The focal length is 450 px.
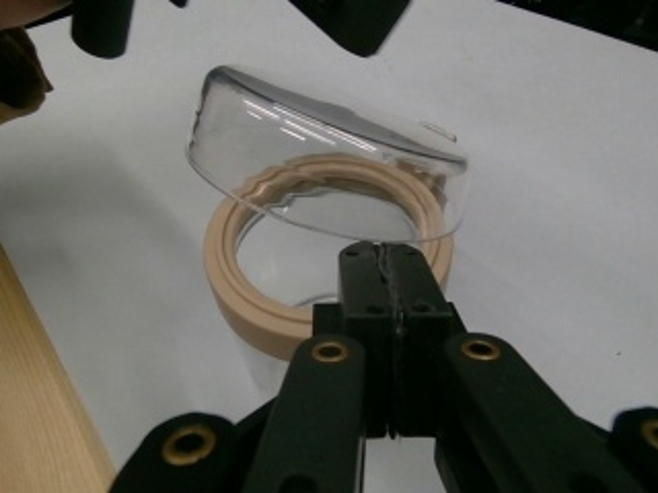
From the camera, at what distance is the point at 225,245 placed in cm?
13.0

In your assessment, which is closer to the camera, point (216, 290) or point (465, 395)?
point (465, 395)

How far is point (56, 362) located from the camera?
8.67 inches

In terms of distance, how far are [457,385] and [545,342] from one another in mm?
173

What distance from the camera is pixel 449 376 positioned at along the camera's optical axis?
0.068 m

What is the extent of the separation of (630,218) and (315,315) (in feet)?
0.828

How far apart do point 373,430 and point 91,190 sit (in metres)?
0.288

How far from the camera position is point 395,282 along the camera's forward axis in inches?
3.48

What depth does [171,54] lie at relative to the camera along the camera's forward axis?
16.55 inches

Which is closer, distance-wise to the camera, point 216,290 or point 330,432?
point 330,432

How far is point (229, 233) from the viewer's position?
135 mm

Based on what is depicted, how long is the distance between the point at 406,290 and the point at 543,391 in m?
0.031

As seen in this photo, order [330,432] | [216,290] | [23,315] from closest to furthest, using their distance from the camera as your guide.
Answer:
[330,432] < [216,290] < [23,315]

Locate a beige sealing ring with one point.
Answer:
(243, 298)

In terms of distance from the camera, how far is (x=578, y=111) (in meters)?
0.333

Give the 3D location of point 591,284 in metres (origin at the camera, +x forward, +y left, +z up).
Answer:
(0.232, -0.139, -0.020)

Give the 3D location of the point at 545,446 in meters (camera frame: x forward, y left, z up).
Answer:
(0.051, -0.025, -0.023)

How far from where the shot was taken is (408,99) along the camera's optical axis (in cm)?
35.3
